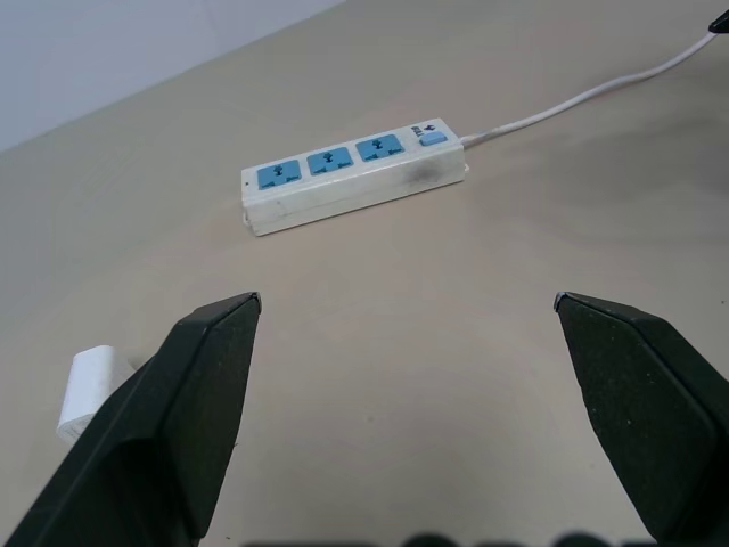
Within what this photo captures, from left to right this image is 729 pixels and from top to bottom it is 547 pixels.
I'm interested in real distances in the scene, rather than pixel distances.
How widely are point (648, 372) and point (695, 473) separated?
0.015 metres

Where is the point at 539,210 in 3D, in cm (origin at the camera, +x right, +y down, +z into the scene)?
(11.6, -4.4, 30.0)

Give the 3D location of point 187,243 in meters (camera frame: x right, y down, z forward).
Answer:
(-0.131, -0.024, 0.330)

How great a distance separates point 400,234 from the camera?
30.4 centimetres

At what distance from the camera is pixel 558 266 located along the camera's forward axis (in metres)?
0.261

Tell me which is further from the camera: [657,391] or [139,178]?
[139,178]

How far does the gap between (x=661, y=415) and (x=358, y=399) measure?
0.538 ft

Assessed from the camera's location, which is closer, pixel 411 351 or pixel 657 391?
pixel 657 391

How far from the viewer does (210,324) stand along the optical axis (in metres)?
0.077

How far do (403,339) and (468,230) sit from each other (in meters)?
0.096

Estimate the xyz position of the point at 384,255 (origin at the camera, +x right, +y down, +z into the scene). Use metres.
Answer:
(0.012, -0.013, 0.291)

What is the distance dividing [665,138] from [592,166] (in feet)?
0.218

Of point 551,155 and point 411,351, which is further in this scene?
point 551,155

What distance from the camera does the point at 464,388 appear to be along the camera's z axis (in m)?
0.215

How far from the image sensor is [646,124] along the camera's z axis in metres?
0.350

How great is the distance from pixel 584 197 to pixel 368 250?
15.0 cm

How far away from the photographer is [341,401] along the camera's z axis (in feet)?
0.719

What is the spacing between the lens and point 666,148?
0.325 metres

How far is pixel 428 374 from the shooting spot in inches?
8.80

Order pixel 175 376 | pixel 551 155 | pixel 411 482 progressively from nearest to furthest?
pixel 175 376
pixel 411 482
pixel 551 155

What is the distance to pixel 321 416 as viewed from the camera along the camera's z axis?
214mm

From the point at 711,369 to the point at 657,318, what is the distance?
0.51 inches

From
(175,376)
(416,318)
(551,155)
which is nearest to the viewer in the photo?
(175,376)
